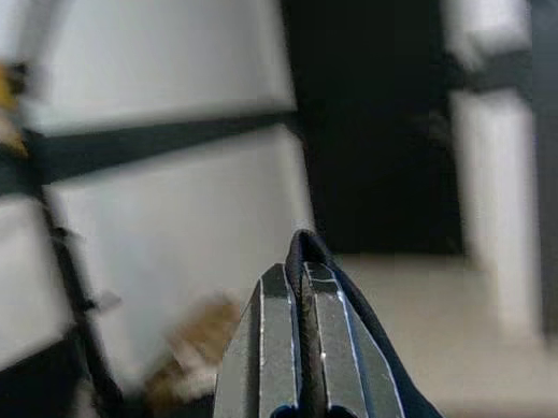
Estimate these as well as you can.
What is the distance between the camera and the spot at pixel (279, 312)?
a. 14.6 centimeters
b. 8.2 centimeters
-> b. 8.2 centimeters
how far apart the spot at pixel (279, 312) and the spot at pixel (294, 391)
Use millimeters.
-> 17 millimeters
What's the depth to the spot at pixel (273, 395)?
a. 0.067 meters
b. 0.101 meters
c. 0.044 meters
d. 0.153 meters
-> a. 0.067 meters
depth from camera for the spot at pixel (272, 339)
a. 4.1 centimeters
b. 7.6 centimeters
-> b. 7.6 centimeters
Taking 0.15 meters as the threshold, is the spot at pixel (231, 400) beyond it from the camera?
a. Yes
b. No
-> b. No
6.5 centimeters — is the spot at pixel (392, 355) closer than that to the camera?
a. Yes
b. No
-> b. No
